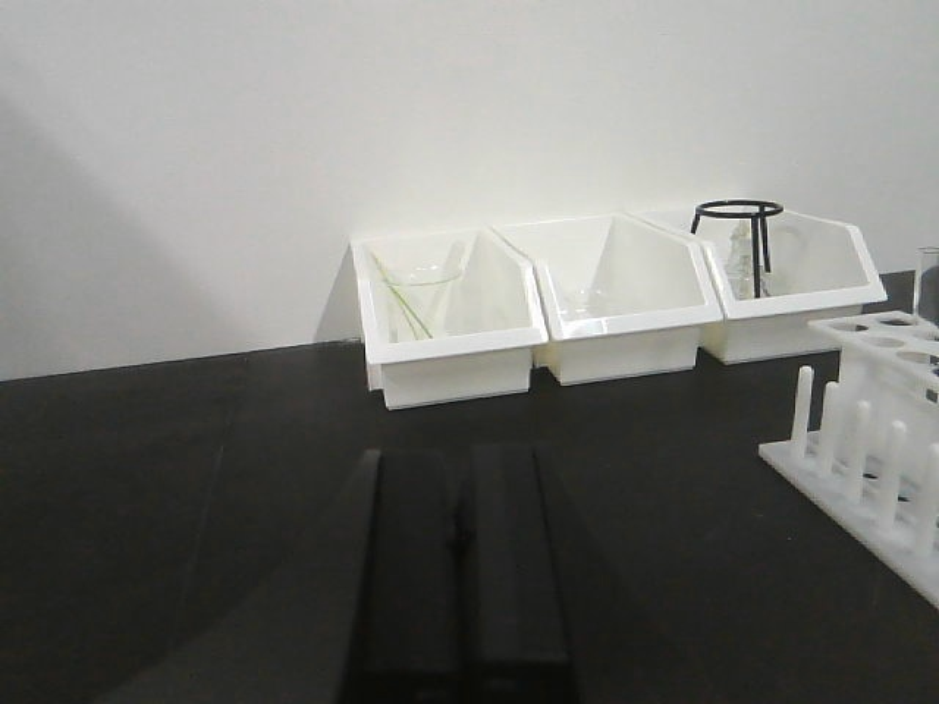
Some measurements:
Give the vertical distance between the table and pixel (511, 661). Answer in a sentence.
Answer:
Its height is 21.5 centimetres.
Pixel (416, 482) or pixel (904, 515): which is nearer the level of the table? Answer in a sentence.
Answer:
It's pixel (904, 515).
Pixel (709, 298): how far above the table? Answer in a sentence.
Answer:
Its height is 7.0 centimetres.
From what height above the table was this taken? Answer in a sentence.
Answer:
It's 26.9 centimetres up.
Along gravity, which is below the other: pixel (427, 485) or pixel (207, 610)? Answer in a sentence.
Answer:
Pixel (207, 610) is lower.
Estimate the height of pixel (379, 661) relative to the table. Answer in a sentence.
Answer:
Its height is 21.4 centimetres.
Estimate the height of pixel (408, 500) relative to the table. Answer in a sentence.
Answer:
It's 21.4 centimetres up.
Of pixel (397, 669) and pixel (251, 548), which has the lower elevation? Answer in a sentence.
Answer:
Pixel (251, 548) is lower.
